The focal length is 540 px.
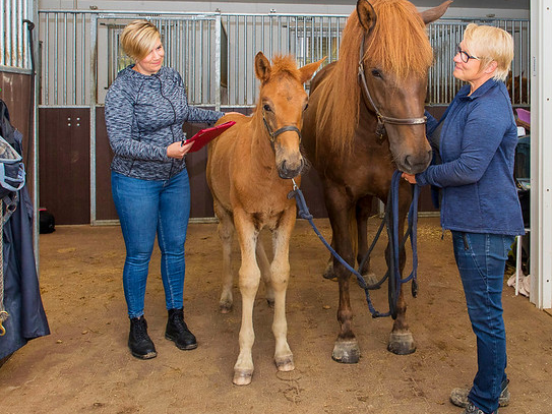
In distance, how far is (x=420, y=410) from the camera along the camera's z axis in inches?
83.5

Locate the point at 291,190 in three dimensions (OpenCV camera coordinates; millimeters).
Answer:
(71, -75, 2442)

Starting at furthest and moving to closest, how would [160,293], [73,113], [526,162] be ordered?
[73,113] > [526,162] > [160,293]

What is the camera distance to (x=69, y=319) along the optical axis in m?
3.29

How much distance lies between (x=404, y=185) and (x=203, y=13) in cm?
398

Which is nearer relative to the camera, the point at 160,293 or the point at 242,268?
the point at 242,268

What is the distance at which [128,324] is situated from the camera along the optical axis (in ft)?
10.6

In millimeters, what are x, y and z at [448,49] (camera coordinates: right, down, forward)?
(2147, -1959, 6488)

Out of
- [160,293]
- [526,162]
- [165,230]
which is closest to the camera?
[165,230]

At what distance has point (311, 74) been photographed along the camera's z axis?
224cm

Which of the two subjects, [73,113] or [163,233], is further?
[73,113]

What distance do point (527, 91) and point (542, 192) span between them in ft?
13.9

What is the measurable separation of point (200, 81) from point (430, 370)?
14.9ft

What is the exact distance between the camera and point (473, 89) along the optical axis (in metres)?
1.89

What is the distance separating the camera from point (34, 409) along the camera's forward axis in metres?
2.25

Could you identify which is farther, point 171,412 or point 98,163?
point 98,163

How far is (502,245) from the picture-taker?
71.7 inches

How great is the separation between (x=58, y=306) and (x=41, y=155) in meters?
3.11

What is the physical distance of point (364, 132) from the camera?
2.46 meters

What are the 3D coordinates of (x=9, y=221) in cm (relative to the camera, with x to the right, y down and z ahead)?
(-110, 6, 233)

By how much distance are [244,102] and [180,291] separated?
3.58m

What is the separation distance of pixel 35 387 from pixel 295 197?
4.54 feet

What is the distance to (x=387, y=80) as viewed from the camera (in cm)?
206
